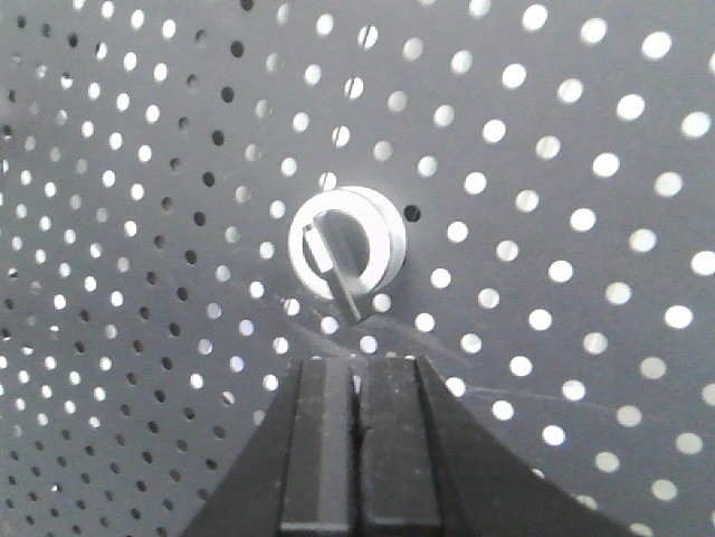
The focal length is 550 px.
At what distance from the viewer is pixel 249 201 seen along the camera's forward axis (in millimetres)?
221

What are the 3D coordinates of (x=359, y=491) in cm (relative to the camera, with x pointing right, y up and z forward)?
(0.0, -3.3, 7.6)

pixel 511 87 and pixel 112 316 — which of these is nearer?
pixel 511 87

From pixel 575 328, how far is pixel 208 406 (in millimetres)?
157

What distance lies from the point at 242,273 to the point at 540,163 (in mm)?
122

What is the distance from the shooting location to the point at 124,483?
27.6 centimetres

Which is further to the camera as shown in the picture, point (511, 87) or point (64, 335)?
point (64, 335)

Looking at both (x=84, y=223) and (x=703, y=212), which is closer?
(x=703, y=212)

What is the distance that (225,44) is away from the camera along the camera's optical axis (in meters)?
0.21

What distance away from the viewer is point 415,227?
19.5 centimetres

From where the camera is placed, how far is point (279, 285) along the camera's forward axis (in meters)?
0.22

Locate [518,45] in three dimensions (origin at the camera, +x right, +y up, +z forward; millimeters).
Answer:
(51, 64, 174)

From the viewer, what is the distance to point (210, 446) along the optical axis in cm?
24.8

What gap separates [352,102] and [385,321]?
0.08 metres

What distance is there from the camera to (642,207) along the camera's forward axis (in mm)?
168

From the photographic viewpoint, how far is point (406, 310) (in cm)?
20.1

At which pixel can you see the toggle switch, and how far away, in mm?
(343, 252), 185 mm

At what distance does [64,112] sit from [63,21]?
1.53 inches
